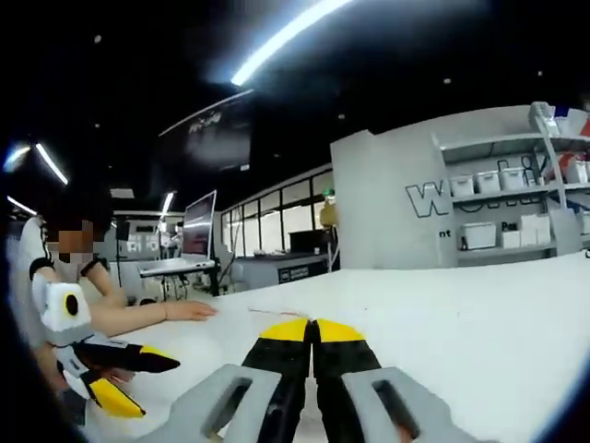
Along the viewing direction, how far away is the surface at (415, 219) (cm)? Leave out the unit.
318.5

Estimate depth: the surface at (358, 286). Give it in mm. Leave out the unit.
702

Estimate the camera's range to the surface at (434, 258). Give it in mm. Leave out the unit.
2858

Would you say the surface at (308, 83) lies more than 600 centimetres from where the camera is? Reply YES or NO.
NO

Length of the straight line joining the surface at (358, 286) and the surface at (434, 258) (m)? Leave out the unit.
2.992

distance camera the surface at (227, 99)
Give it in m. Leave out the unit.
0.611

